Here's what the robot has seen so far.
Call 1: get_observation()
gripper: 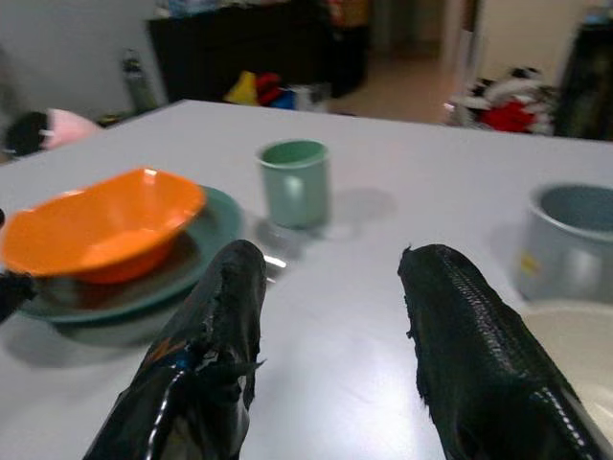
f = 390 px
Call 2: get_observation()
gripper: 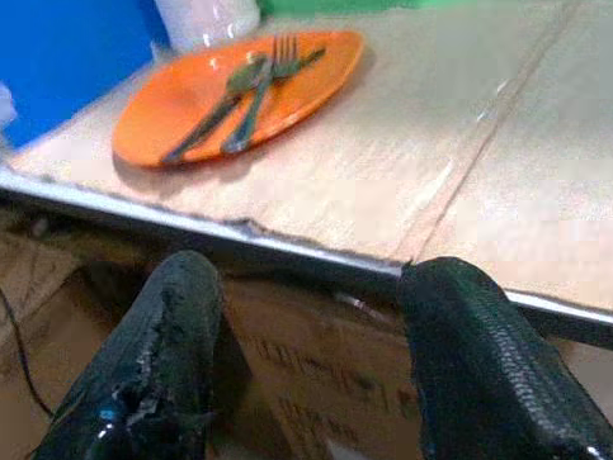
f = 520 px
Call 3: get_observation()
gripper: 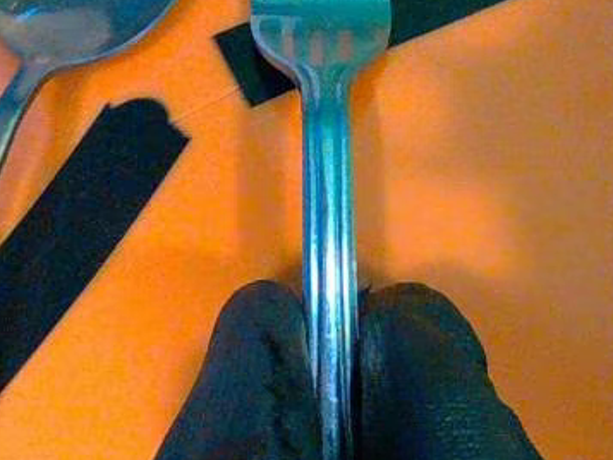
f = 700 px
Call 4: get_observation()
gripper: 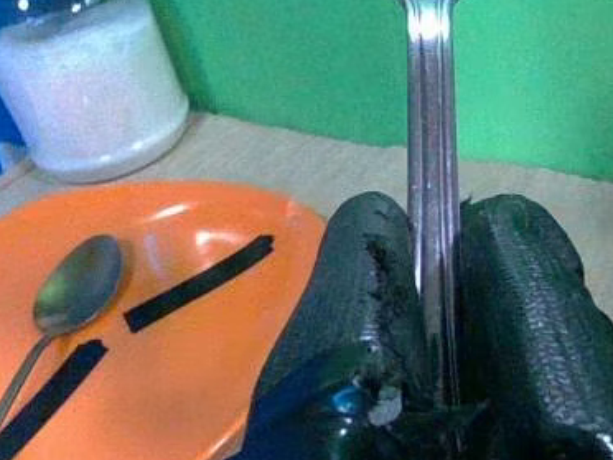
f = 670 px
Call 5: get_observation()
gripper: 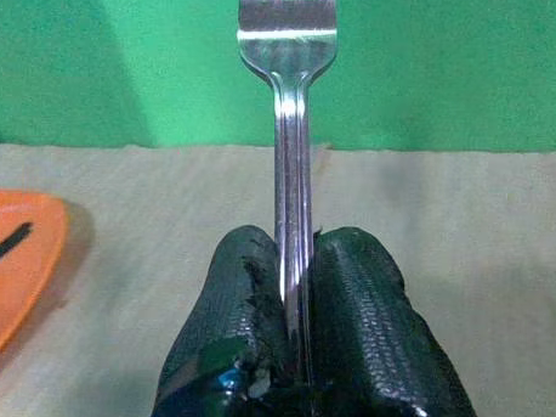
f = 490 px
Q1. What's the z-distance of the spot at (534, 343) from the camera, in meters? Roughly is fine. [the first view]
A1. 0.06

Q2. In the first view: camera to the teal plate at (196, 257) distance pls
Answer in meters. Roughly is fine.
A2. 0.38

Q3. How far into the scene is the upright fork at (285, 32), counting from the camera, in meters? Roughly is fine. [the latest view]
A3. 0.12

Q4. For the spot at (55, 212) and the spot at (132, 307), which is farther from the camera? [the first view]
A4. spot at (55, 212)

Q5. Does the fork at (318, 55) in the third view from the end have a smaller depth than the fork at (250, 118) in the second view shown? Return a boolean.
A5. true

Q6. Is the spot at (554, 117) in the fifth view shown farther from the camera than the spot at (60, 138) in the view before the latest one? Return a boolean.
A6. false

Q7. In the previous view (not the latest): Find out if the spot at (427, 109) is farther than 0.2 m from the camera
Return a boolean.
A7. false

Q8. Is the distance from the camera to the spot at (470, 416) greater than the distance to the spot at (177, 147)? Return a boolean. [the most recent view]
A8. false

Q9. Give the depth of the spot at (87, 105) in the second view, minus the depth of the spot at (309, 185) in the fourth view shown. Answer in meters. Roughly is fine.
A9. 0.16

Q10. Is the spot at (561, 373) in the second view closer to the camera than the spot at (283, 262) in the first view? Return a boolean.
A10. true

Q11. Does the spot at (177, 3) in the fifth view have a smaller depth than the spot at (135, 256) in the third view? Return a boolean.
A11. false

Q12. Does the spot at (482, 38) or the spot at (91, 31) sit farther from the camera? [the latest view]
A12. spot at (91, 31)

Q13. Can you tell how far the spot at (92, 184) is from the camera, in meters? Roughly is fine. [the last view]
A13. 0.37

